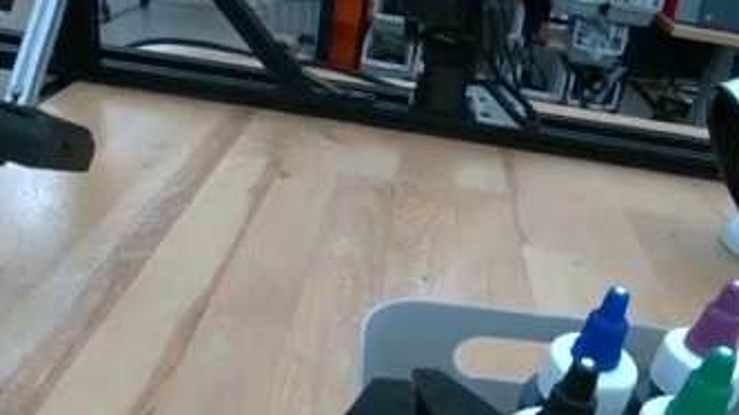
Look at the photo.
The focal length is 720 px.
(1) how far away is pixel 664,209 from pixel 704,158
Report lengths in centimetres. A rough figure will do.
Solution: 12
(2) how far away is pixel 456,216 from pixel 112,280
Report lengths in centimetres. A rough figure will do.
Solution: 26
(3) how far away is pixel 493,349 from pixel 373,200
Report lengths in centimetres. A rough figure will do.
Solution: 19
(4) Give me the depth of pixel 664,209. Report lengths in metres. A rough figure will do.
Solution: 0.61
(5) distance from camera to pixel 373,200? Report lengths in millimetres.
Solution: 551
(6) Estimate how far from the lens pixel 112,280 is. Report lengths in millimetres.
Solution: 399
